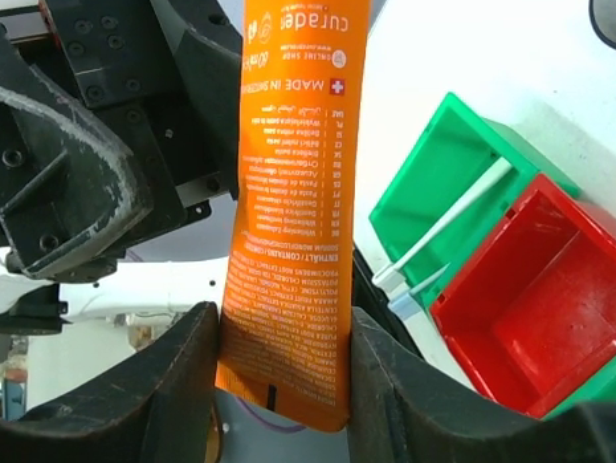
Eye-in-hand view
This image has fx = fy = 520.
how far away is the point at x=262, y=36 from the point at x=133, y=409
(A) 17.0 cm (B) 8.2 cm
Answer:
B
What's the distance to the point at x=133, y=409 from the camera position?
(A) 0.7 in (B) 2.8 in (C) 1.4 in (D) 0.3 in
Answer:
B
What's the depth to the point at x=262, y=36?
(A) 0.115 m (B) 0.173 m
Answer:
A
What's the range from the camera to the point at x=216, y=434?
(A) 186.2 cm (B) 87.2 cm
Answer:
B
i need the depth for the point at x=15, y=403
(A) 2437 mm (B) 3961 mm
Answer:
A
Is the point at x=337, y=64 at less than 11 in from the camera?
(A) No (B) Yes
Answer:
B
